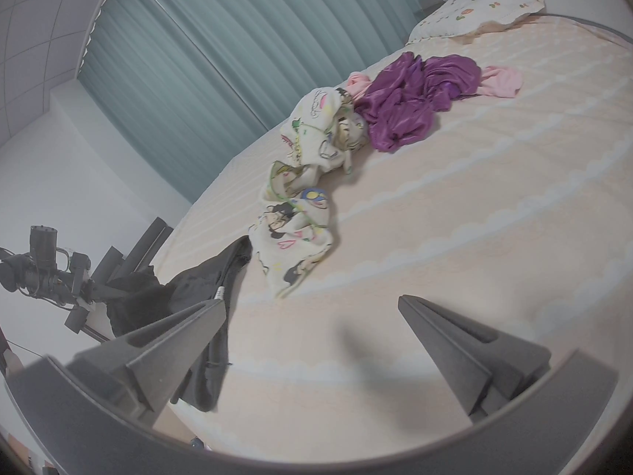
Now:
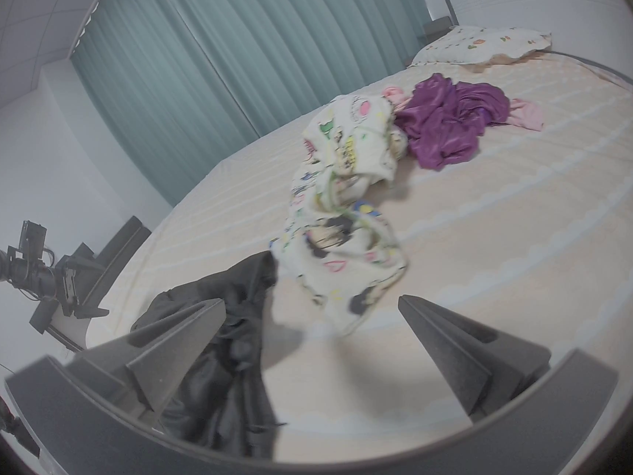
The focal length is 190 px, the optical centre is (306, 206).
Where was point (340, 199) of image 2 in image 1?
[289, 188]
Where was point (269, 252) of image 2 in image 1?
[247, 237]
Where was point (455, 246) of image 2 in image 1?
[382, 225]
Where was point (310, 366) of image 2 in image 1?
[256, 322]
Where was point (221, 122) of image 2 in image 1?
[230, 121]
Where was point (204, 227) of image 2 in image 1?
[211, 220]
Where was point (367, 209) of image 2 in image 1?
[314, 195]
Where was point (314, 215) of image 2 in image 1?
[266, 203]
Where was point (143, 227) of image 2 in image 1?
[167, 226]
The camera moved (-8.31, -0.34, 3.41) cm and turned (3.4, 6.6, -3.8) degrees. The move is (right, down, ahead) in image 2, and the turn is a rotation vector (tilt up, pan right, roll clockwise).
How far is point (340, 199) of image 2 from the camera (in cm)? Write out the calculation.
Same point in image 1: (289, 188)
Lens distortion: small
With the camera's turn undone = (289, 188) rotated by (-3.4, -6.6, 3.8) degrees = (268, 197)
Parallax in x = 268 - 340 = -72 px
Pixels from centre = 268 - 306 = -38 px
Depth = (focal length * move right - pixels from centre * move ahead) / parallax = (190 * (-8.31) - (-38) * 3.41) / (-72) = (-1578.9 - (-129.58)) / (-72) = -1449.32 / (-72) = 20.1 cm
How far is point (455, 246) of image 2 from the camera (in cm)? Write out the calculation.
Same point in image 1: (382, 225)
Lens distortion: too large to triangulate
Depth ≈ 14.2 cm
